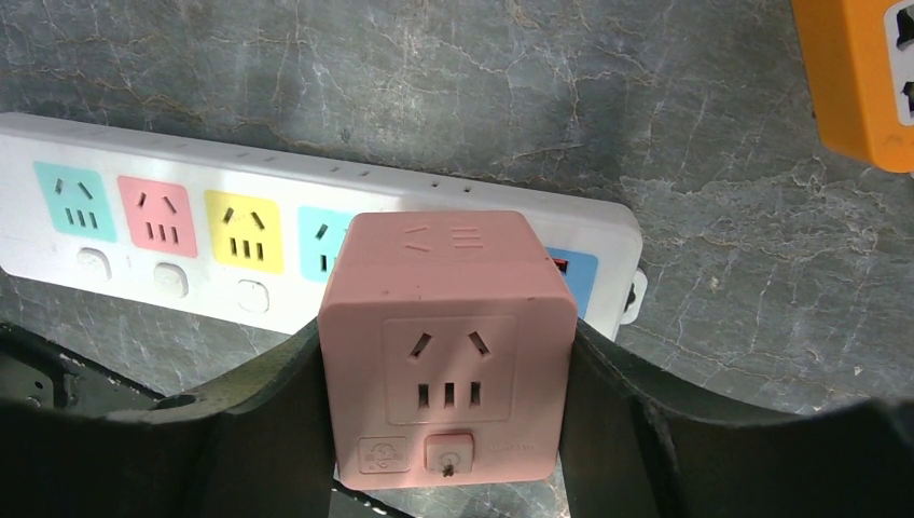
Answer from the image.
**Give the depth of the pink cube plug seen at (447, 281) relative to the camera. I need it in millimetres. Answer in a sentence.**
The depth is 108 millimeters.

**What width must the gripper clear to close on the pink cube plug seen at (447, 281) (millimetres)? Tell me briefly.**
57 millimeters, roughly.

**Checking: how far is the pink cube plug seen at (447, 281) from the white power strip seen at (322, 186) (millimetres)? Tell me briefly.**
roughly 93 millimeters

**What's the distance to the white power strip seen at (322, 186) from the camera position (millimetres)? Tell me briefly.**
Maybe 179 millimeters.

